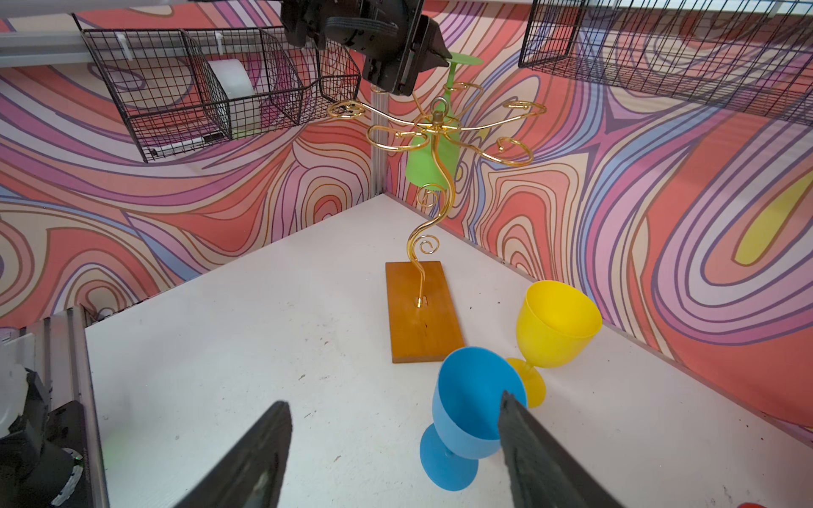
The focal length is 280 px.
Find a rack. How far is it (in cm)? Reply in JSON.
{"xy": [156, 64], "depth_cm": 44.7}
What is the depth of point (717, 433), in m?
0.402
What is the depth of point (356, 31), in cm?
26.0
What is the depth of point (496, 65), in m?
0.551
